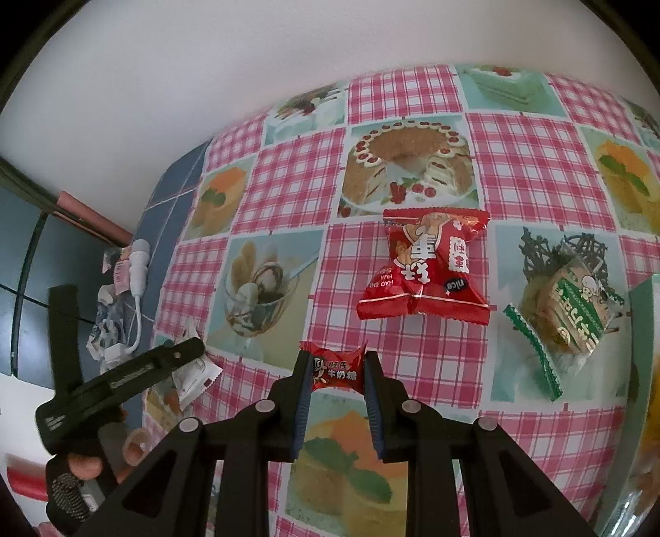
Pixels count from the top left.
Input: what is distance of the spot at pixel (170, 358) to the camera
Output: about 5.8 inches
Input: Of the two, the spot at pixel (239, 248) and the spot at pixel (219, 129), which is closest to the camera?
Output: the spot at pixel (239, 248)
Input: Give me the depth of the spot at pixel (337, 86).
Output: about 9.6 inches
